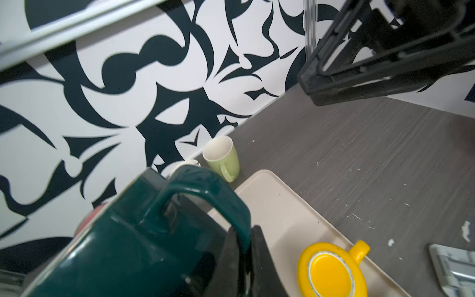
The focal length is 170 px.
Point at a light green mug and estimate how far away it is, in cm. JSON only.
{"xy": [228, 168], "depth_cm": 43.3}
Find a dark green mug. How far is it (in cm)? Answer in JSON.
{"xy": [147, 249], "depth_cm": 7.5}
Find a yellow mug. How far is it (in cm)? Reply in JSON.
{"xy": [329, 272], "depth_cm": 21.0}
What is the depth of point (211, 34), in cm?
50.7
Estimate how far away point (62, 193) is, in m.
0.445
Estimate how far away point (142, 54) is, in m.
0.430
